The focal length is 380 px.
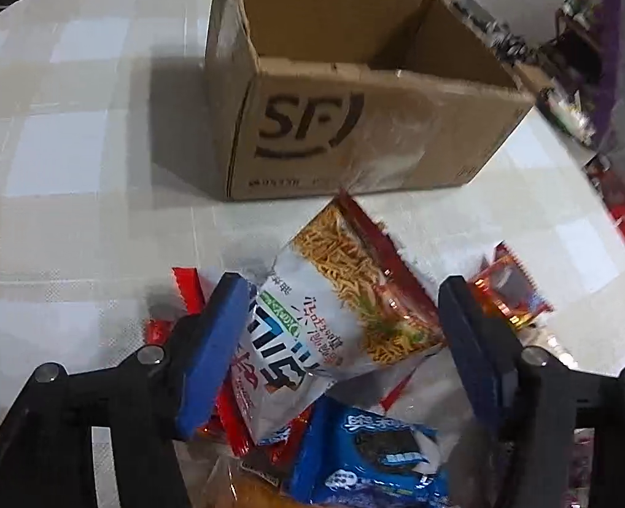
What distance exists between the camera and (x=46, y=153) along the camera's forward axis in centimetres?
24.3

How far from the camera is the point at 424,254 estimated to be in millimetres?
292

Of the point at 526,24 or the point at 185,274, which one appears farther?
the point at 526,24

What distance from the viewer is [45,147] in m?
0.244

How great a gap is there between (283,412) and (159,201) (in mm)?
174

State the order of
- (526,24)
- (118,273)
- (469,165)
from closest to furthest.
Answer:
(118,273) < (469,165) < (526,24)

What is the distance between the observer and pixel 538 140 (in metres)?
0.436

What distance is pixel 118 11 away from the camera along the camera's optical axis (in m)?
0.349

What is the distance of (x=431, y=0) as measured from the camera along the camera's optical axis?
1.038 feet

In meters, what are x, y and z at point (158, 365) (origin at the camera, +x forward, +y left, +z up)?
(0.080, 0.036, -0.027)

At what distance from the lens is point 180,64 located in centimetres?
32.7

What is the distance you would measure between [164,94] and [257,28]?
11.0 cm

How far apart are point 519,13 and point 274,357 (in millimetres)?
2850

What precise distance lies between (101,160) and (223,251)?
0.406 ft

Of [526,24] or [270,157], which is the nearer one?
[270,157]

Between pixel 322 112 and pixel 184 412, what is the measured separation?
0.192m

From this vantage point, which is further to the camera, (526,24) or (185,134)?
(526,24)

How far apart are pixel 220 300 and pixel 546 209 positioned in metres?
0.389

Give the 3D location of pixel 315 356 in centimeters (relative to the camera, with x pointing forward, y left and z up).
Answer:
(15.0, -0.1, -4.2)

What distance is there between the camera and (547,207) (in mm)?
366

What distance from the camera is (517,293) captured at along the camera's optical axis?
10.35 inches

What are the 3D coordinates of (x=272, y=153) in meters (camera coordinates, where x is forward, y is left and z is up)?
(0.239, 0.027, 0.065)

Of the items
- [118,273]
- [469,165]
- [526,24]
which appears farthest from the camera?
[526,24]
